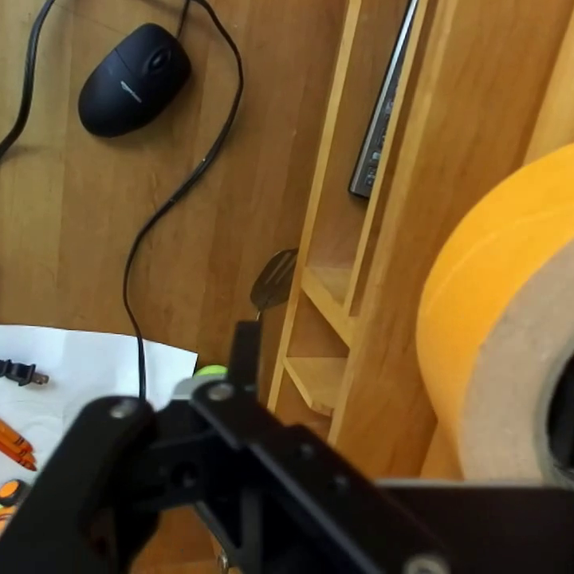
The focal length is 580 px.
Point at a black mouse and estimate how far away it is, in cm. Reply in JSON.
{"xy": [135, 82], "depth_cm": 47.9}
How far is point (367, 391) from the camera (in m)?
0.236
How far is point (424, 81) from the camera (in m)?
0.200
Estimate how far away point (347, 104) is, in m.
0.405
